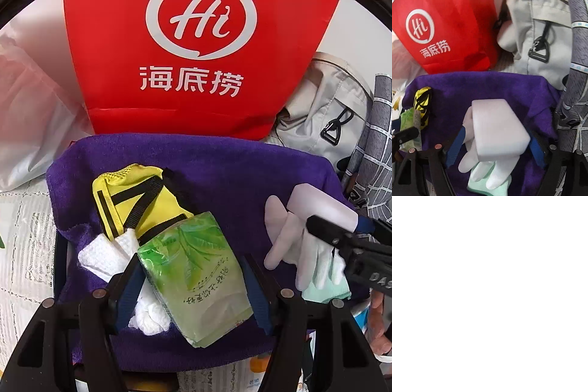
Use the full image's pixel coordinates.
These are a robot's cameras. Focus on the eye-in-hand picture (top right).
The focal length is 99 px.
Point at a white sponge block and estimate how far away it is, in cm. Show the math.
Location: (500, 128)
Endpoints: (473, 131), (523, 126)
Span in the image = √((523 − 473)² + (131 − 126)²) = 50 px
Actual span ≈ 5.0 cm
Distance = focal length × actual span ÷ span in the image = 99 × 5.0 ÷ 50 = 9.9 cm
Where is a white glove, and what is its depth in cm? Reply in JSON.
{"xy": [475, 160], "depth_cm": 10.8}
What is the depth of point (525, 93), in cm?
14.8
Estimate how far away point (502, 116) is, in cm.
11.0
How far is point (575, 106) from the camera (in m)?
0.08
